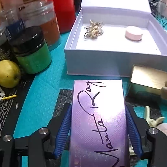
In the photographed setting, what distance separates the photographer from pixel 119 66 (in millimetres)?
211

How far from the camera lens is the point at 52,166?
141 mm

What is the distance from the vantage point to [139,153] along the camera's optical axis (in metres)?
0.07

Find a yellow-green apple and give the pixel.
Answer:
(7, 73)

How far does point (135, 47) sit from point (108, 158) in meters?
0.27

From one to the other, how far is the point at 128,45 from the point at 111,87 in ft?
0.70

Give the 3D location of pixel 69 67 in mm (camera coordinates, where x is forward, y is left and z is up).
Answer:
(227, 25, 29)

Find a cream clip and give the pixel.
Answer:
(148, 113)

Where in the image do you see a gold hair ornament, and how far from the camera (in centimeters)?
(94, 31), 29.6 centimeters

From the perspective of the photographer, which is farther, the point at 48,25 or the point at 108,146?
the point at 48,25

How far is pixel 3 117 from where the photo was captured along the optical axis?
0.19 m

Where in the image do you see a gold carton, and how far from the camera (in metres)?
[151,80], 0.175 metres

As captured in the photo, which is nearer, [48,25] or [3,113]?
[3,113]

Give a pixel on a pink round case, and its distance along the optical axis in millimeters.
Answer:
(133, 34), 287 millimeters

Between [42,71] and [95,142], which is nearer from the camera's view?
[95,142]

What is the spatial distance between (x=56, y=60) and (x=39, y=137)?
21.6 centimetres

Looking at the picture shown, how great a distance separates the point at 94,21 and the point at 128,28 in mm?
116

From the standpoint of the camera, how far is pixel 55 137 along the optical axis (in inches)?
3.05

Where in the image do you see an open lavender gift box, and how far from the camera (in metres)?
(118, 62), 0.206 metres

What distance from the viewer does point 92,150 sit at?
0.303 feet

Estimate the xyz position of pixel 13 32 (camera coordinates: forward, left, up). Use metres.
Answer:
(0.242, 0.163, 0.112)

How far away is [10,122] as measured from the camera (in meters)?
0.19

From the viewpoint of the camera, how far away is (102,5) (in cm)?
32.4
